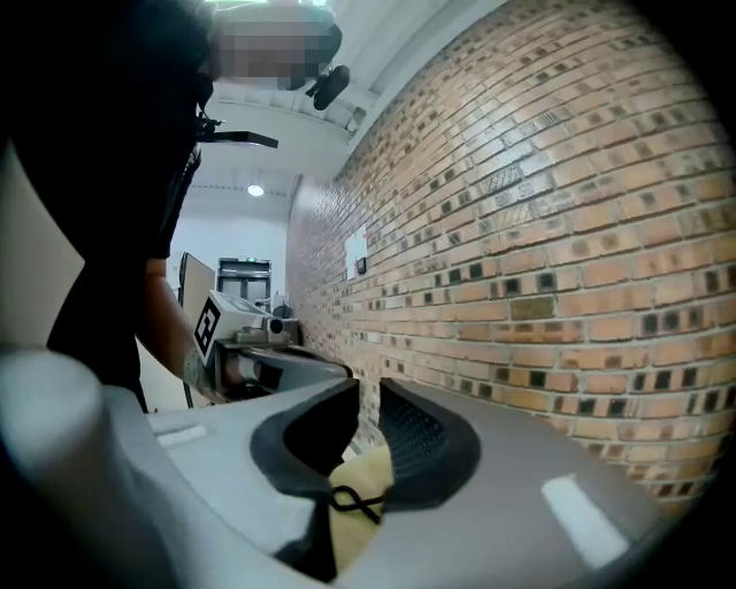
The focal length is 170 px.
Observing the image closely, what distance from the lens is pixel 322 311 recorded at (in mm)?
1643

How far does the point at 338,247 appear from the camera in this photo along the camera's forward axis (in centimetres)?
132.0

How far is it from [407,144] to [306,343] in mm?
2349

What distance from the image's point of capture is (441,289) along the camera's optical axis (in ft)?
1.894

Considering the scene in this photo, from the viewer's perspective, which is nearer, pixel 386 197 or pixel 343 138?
pixel 386 197

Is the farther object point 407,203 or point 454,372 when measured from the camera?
point 407,203

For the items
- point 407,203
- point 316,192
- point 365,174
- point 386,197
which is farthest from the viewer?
point 316,192

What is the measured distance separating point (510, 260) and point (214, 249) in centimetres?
539.6

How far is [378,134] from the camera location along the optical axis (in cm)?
87.1

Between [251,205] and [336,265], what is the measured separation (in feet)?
14.434

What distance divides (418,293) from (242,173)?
4975mm

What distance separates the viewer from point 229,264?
369.6 centimetres

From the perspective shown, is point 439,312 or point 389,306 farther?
point 389,306

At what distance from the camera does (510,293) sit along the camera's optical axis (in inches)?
15.17

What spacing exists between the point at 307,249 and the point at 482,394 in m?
2.285

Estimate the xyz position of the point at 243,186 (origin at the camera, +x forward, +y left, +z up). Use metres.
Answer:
(3.597, 3.336, 2.808)

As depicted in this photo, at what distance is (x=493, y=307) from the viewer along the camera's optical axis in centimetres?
42.3

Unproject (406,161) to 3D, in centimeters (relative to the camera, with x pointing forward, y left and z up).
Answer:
(69.2, -17.7, 61.4)

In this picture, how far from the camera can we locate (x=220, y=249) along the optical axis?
355.8cm

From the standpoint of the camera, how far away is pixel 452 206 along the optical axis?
1.716 ft

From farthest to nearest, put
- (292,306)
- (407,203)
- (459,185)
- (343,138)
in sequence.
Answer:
(292,306) > (343,138) > (407,203) > (459,185)

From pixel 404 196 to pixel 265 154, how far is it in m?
1.322

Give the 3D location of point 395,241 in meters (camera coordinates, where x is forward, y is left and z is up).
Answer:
(0.780, -0.122, 0.238)
